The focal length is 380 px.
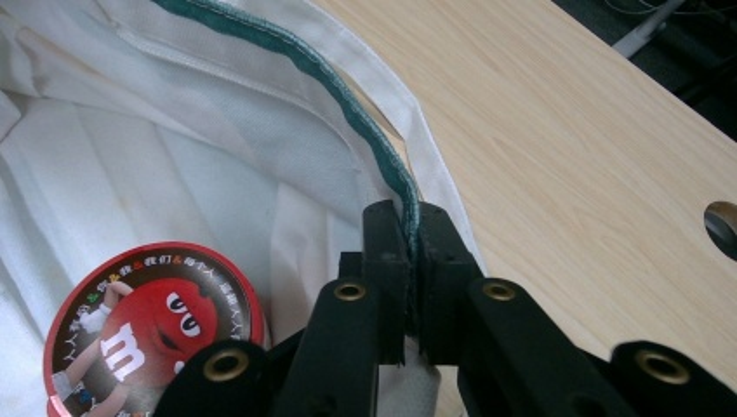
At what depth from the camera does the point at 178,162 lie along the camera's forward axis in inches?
8.90

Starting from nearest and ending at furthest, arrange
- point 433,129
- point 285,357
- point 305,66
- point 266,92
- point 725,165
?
point 285,357 → point 305,66 → point 266,92 → point 433,129 → point 725,165

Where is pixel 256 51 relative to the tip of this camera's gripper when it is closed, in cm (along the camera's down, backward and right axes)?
(-6.7, -3.3, -5.2)

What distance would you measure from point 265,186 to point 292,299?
72mm

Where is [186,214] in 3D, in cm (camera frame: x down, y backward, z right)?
(0.4, -21.5, -10.3)

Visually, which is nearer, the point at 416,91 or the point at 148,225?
the point at 148,225

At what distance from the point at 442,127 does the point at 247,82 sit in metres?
0.150

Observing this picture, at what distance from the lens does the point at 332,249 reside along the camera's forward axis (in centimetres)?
19.9

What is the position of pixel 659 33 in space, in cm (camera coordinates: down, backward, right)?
(-62.8, -135.1, 105.1)

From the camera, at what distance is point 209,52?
0.163m

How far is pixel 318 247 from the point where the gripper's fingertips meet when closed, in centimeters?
9.8

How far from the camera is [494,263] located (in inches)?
9.27

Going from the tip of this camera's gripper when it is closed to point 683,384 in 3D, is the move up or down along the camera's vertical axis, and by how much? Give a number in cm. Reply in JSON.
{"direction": "down", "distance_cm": 1.8}

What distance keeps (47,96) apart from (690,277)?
1.407ft

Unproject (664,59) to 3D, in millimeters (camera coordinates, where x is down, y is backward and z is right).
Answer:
(-517, -1305, 1034)

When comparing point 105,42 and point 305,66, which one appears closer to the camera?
point 305,66

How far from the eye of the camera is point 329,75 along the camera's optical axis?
12.2 cm

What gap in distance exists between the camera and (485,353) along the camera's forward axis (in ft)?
0.204

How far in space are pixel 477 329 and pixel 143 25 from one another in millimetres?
192

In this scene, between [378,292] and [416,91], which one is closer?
[378,292]

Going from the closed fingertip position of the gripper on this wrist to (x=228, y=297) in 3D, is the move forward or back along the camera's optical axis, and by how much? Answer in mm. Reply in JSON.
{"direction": "forward", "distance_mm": 19}

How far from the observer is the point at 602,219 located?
0.860ft

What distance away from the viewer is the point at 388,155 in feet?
0.351

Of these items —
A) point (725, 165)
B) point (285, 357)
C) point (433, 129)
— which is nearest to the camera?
point (285, 357)

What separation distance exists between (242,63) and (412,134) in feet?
0.382

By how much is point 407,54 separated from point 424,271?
0.253 metres

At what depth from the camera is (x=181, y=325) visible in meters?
0.124
